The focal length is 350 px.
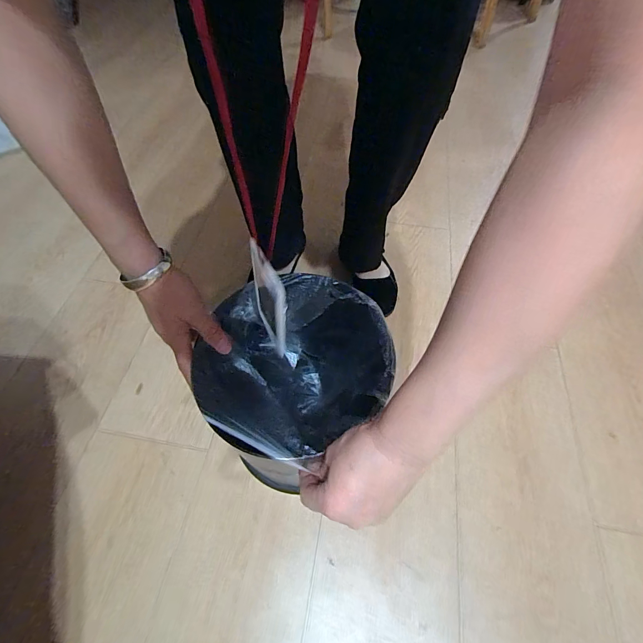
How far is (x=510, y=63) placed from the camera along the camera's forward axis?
1063 millimetres

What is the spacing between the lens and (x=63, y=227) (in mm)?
812

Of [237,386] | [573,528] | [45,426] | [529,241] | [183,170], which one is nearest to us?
[529,241]

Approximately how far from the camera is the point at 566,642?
0.443 metres

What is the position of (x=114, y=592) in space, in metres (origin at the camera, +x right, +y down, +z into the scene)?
(-0.274, 0.359, 0.466)

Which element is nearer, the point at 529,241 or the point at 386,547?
the point at 529,241

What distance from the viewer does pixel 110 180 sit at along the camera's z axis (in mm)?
301

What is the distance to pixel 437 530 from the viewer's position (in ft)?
1.671

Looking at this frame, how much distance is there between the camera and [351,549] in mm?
497

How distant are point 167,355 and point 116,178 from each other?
41.1 cm

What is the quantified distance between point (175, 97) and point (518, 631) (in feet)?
4.899

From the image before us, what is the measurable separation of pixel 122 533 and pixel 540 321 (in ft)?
1.959

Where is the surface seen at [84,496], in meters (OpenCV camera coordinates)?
(-0.356, 0.263, 0.528)

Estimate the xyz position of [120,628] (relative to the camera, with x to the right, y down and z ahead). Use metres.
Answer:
(-0.255, 0.389, 0.445)

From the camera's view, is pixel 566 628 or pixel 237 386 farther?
pixel 566 628

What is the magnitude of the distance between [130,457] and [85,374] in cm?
18.4

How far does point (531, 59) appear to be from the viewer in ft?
3.482

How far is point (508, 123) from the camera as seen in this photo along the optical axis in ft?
3.511

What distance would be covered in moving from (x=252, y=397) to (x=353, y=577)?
0.308 m

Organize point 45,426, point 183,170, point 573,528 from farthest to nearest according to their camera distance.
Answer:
point 183,170, point 45,426, point 573,528

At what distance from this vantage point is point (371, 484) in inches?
10.73

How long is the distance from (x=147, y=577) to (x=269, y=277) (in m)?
0.468

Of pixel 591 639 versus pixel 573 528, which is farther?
pixel 573 528
